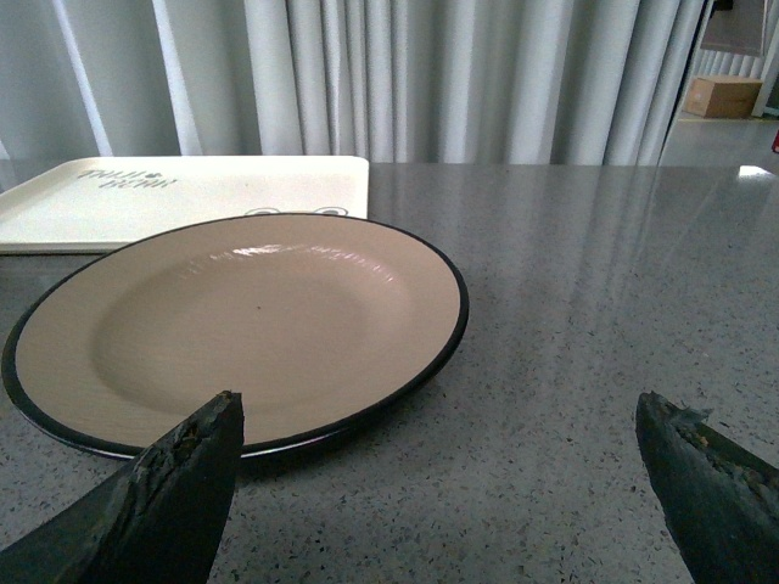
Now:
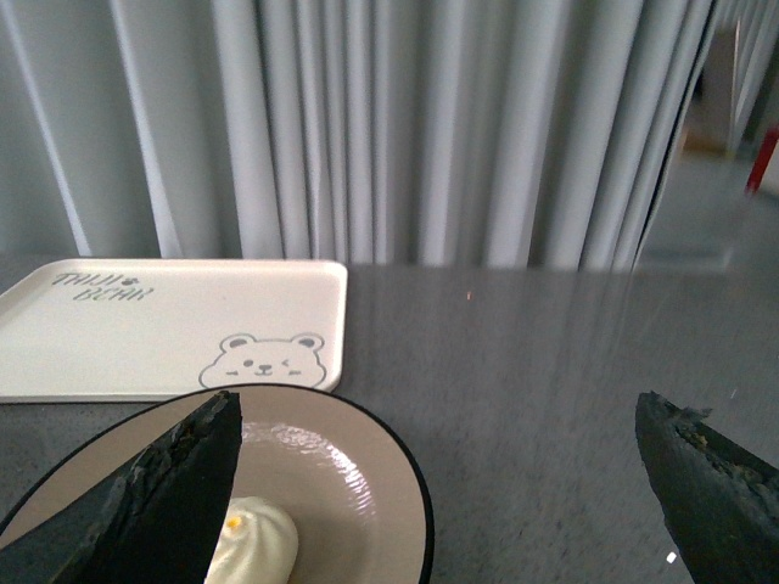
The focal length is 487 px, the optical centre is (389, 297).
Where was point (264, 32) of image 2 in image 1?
out of view
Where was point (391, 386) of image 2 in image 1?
hidden
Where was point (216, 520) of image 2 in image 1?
on the gripper
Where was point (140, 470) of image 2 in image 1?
on the gripper
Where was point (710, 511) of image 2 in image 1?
on the gripper
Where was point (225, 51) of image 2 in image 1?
out of view
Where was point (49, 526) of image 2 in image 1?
on the gripper
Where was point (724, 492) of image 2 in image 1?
on the gripper
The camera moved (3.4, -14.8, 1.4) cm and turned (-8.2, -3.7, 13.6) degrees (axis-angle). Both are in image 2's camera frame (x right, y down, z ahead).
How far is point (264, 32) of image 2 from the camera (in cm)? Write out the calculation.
Same point in image 1: out of view, so can't triangulate
Depth by eye ≈ 50.9 cm
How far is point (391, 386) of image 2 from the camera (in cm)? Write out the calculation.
Same point in image 1: hidden, so can't triangulate
Depth by eye ≈ 40.3 cm
